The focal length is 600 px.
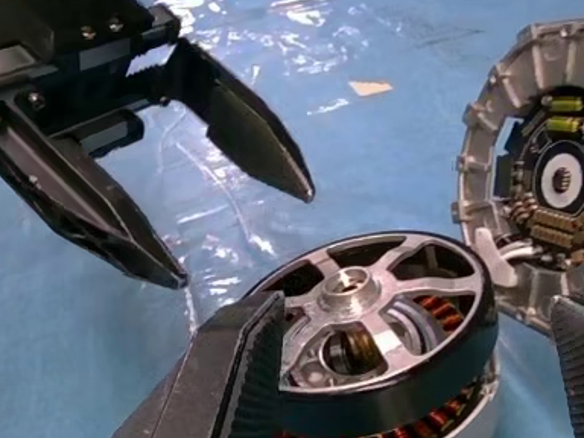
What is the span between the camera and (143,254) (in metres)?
0.164

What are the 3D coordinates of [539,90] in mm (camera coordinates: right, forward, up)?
(75, 179, 39)

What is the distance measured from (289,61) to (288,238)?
0.238 meters

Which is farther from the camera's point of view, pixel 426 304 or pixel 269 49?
pixel 269 49

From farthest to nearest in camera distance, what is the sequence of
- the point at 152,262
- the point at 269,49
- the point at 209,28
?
the point at 209,28 > the point at 269,49 > the point at 152,262

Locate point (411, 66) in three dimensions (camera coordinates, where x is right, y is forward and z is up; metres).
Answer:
(0.091, 0.453, 0.115)

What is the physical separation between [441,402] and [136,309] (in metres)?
0.166

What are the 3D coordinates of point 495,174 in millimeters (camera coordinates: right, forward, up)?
(70, 203, 15)

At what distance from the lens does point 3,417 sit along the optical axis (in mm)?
247

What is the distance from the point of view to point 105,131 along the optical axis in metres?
0.219

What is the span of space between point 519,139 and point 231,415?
6.06 inches

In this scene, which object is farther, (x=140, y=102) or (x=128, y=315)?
(x=128, y=315)

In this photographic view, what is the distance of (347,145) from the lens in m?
0.374

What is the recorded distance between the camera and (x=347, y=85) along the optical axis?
0.443m

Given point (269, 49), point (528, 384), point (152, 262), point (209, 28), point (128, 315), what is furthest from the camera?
point (209, 28)

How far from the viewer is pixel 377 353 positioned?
16.9cm

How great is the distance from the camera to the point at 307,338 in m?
0.182

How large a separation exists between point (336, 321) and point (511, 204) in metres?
0.072

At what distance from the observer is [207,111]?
0.226 meters

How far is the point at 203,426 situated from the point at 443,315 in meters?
0.123

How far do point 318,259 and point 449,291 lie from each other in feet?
0.167

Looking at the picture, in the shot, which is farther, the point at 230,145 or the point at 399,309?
the point at 230,145

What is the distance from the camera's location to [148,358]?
257 millimetres
